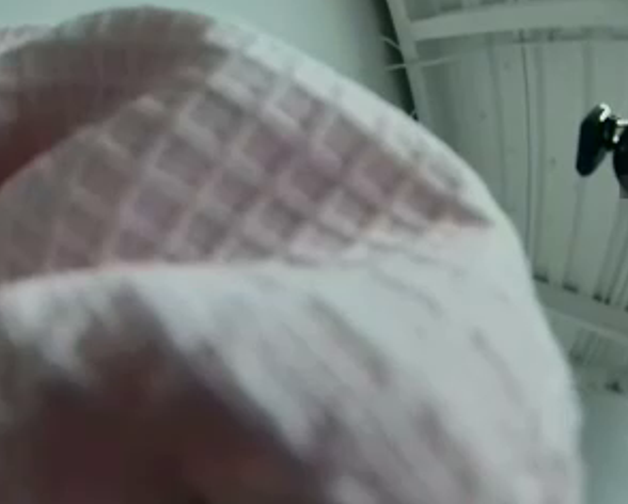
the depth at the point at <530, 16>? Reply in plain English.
The z-distance from the camera to the point at <530, 16> is 1.1 m.
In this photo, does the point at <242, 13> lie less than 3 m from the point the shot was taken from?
Yes.
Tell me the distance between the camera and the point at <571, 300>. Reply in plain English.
The point at <571, 300> sits 2.2 m from the camera.
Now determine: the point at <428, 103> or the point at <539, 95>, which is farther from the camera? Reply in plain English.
Between the point at <539, 95> and the point at <428, 103>, the one that lies farther from the camera is the point at <428, 103>.
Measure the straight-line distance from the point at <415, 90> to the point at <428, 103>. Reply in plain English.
The straight-line distance between the point at <415, 90> and the point at <428, 103> is 0.1 m.
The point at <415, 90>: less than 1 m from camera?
No.
